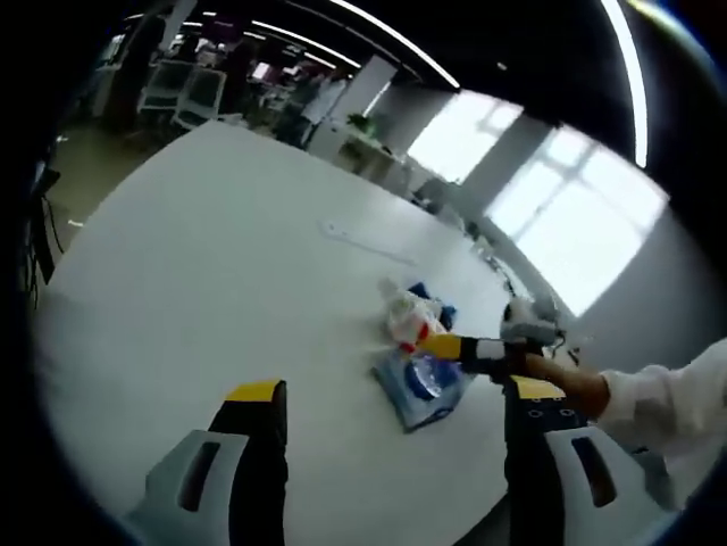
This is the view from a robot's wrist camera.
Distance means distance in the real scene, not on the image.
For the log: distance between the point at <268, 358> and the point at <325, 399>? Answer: 7.6 cm
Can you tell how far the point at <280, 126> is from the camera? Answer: 203.8 cm
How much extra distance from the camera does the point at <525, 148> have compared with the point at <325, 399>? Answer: 220.5 cm
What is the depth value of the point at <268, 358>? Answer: 22.8 cm
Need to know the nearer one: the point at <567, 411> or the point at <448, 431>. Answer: The point at <567, 411>
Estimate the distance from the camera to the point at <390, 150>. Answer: 318.4 cm
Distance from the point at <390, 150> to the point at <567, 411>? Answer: 368.1 cm
